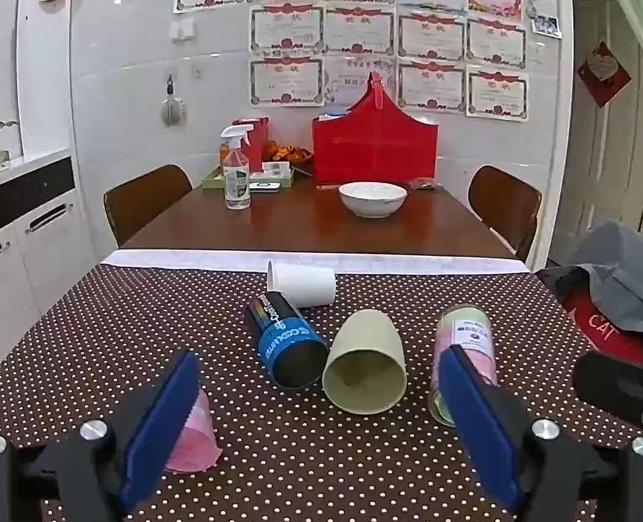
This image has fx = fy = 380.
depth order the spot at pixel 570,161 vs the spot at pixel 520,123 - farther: The spot at pixel 570,161
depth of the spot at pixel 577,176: 194.4 centimetres
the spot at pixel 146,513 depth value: 23.4 centimetres
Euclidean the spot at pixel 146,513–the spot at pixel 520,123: 157.9 centimetres
